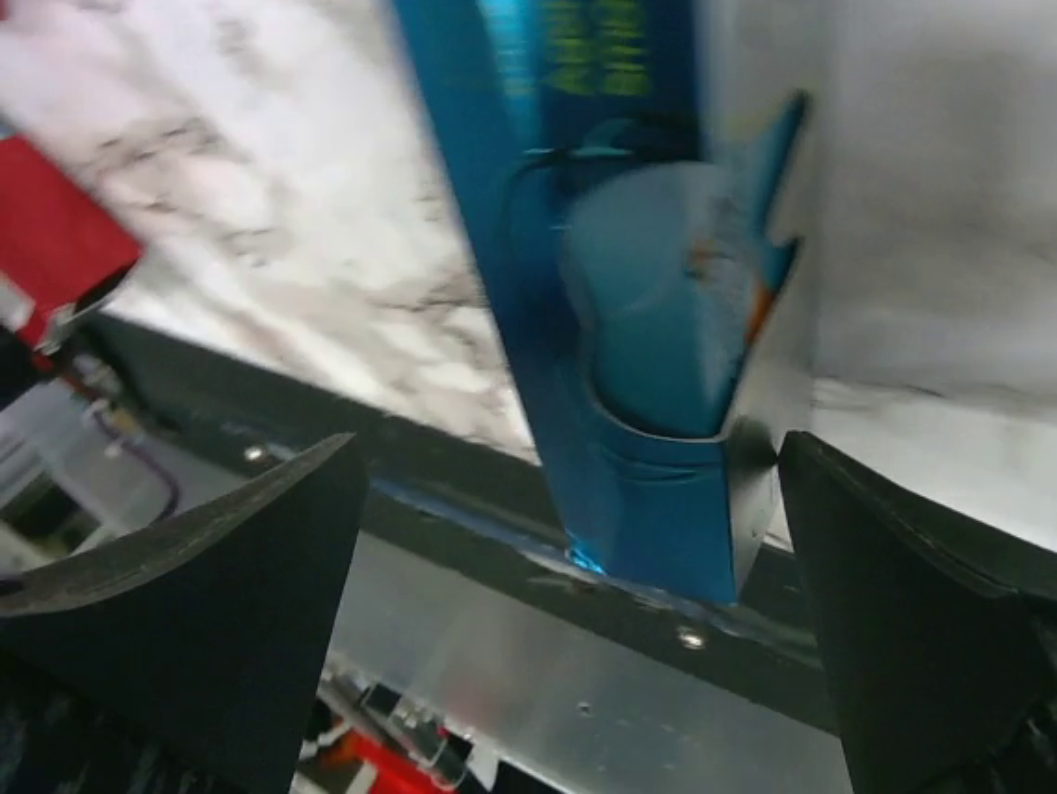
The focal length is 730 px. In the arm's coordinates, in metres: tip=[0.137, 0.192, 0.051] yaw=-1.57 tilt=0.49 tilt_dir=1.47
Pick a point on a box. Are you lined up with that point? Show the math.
Box: at (617, 58)
Spot straight below the gripper: (651, 325)
Offset right in the image ≈ 0.014 m, ignoring height (the point only appears left of the landing spot because of the viewpoint)
Offset up in the image ≈ 0.088 m
Image right, in the arm's axes = (cos(yaw), sin(yaw)) = (cos(-1.57), sin(-1.57)) = (0.001, -1.000)
Image up, in the arm's axes = (-sin(yaw), cos(yaw)) = (1.000, 0.001)
Move = offset right × image right + offset up × image up = 0.014 × (0.001, -1.000) + 0.088 × (1.000, 0.001) = (0.088, -0.014) m
Target = tip + move = (0.137, 0.192) + (0.088, -0.014) = (0.225, 0.178) m
Length of the move = √(0.088² + (-0.014)²) = 0.089 m
Lined up (within 0.02 m)? 0.089 ≥ 0.02, so no
